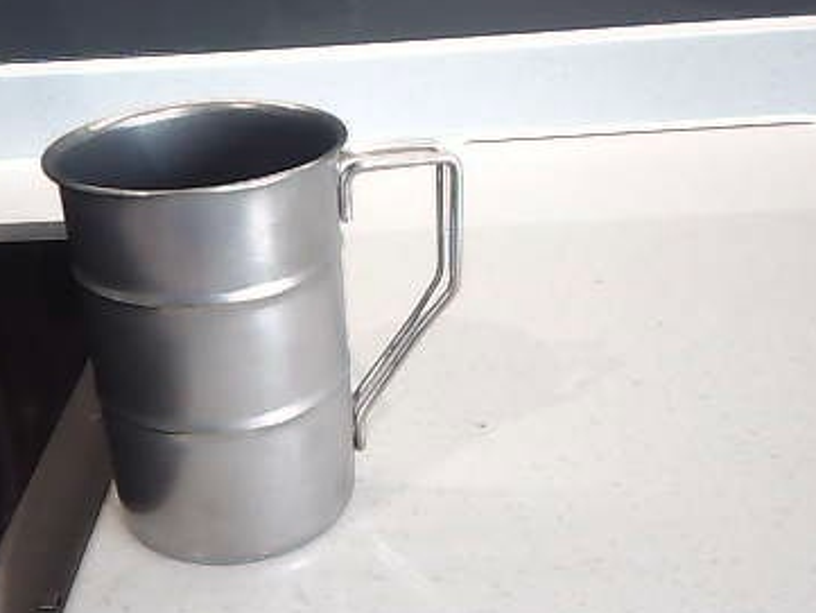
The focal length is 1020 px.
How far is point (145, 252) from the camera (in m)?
0.231
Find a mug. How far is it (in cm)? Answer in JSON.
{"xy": [206, 209], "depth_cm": 22.4}
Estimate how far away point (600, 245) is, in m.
0.445
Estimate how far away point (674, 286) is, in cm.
40.7
